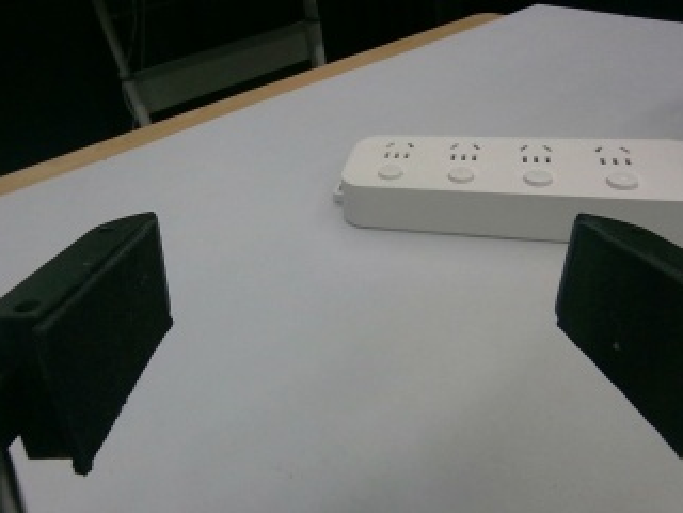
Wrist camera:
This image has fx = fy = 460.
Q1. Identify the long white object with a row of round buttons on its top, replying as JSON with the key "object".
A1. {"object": "power strip"}

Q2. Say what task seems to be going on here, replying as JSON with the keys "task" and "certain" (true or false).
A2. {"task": "the open gripper may be approaching the power strip to grasp it or press one of its buttons", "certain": false}

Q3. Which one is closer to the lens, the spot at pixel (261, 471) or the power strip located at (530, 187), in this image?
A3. The spot at pixel (261, 471)

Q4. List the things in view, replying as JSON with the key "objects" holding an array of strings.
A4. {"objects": ["white power strip", "two dark gripper fingers", "table with a pale top and wood-coloured edge", "metal frame in the dark background"]}

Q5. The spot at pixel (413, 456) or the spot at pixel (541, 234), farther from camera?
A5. The spot at pixel (541, 234)

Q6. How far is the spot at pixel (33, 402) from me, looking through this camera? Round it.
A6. 7 centimetres

